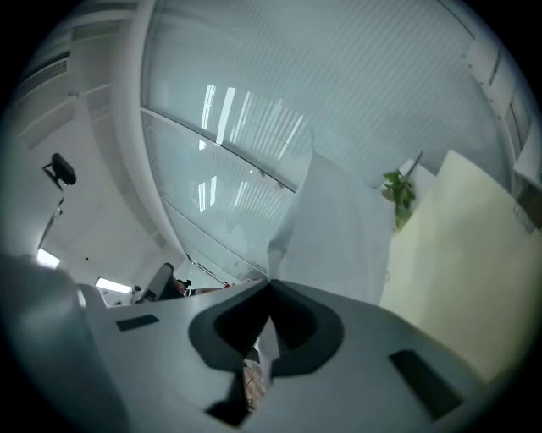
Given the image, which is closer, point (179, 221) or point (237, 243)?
point (237, 243)

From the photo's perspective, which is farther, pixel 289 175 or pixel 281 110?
pixel 289 175

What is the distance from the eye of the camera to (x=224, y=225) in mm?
1079

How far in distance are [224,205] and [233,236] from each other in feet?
1.204

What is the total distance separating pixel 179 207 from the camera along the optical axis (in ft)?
4.216

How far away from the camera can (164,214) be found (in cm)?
160.9

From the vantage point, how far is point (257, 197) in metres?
0.728

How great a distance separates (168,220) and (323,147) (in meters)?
2.262

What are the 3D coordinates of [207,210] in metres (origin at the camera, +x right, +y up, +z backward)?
(-0.561, 0.040, -1.045)

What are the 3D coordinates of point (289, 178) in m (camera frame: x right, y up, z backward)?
(0.084, 0.170, -0.589)

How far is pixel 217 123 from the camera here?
0.530 metres

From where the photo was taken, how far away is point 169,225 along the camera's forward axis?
1840 millimetres

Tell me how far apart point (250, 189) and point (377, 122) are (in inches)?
25.53

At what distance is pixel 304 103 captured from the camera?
36.1cm

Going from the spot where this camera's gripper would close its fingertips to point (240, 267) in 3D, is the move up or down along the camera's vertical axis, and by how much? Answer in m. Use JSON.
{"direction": "down", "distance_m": 0.666}

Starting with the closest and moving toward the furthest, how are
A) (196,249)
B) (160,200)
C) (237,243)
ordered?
(237,243) → (160,200) → (196,249)

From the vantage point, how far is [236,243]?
3.976ft

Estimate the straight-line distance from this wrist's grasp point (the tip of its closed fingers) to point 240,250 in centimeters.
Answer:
125.3

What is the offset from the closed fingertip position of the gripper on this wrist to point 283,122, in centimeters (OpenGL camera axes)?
(5.3, 41.4, -32.7)

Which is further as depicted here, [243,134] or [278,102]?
[243,134]

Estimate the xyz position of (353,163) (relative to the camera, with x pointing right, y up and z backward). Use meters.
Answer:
(0.317, 0.198, -0.427)

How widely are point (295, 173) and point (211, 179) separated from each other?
0.560 metres

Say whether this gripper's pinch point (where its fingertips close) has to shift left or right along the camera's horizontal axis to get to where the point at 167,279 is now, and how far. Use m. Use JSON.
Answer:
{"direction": "left", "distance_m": 0.199}

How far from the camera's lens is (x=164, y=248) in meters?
3.228

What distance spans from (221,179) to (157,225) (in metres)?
3.004

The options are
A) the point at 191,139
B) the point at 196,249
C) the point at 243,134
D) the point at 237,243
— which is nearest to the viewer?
the point at 243,134

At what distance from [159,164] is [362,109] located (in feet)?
4.941
